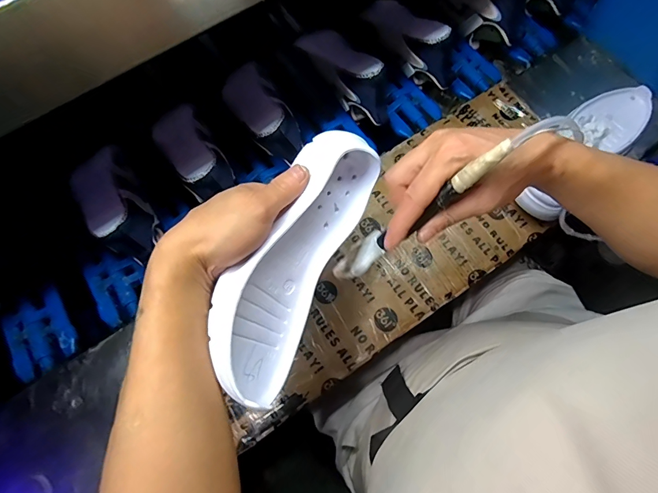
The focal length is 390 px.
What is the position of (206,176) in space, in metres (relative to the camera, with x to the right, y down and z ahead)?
(-0.172, -0.099, 0.574)

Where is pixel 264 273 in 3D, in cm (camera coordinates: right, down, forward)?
(-5.5, 2.4, 34.7)

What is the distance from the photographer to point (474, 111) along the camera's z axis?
2.055 feet

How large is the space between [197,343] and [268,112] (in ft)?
1.344

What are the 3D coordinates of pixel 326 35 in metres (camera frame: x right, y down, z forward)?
(-0.003, -0.387, 0.714)

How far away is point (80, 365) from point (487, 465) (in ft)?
1.845

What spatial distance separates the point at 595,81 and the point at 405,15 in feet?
1.159

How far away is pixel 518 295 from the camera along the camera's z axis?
0.622m

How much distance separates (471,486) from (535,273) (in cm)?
52.4

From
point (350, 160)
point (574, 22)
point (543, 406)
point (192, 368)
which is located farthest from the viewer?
point (574, 22)

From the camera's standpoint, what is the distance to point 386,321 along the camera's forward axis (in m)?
0.539

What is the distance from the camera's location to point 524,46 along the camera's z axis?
70.5 cm

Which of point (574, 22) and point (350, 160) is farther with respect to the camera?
point (574, 22)

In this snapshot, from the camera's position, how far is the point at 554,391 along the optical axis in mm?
248

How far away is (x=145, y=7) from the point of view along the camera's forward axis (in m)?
0.437

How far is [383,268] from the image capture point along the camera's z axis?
1.847ft

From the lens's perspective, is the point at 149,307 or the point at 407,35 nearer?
the point at 149,307

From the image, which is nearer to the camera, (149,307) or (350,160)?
(149,307)

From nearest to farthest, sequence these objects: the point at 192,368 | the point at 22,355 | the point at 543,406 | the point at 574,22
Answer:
the point at 543,406 < the point at 192,368 < the point at 22,355 < the point at 574,22

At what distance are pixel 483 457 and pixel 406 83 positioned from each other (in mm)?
649

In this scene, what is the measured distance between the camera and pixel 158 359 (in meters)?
0.274

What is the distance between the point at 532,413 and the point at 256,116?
0.537 metres

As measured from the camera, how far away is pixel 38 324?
2.102ft
